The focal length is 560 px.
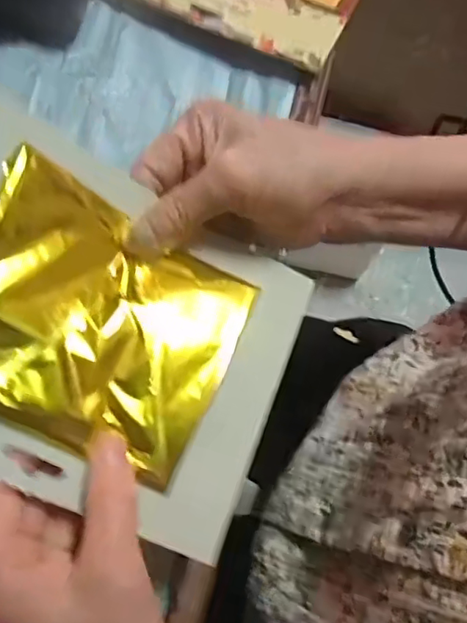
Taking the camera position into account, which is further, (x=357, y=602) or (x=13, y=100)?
(x=13, y=100)

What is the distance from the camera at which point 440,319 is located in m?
0.446

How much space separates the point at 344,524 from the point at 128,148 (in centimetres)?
31.3

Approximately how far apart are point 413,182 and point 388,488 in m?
0.167

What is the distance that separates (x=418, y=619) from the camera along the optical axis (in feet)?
0.749

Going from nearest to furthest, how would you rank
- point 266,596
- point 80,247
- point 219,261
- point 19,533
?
1. point 19,533
2. point 80,247
3. point 219,261
4. point 266,596

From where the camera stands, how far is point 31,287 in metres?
0.263

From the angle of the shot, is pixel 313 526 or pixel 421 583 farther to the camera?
pixel 313 526

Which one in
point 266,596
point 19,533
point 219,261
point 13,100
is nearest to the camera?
point 19,533

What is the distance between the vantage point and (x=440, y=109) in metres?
1.057

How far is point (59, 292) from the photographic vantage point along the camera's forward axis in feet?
0.890

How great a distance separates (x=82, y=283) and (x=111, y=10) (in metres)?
0.274

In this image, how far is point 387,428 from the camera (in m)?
0.348

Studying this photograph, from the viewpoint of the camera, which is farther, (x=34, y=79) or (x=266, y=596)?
(x=34, y=79)

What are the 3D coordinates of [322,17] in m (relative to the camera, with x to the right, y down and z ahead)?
(0.065, -0.214, 0.447)

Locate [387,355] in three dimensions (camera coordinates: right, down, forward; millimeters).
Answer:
(118, 35, 432)

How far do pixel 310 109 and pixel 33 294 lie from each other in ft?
0.858

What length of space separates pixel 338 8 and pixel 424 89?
0.648 m

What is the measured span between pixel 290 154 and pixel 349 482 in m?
0.202

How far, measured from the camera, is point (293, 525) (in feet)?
1.205

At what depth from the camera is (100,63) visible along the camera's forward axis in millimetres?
446

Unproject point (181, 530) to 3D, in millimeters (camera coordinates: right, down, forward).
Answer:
(-25, 107, 263)

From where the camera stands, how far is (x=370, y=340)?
0.550 metres
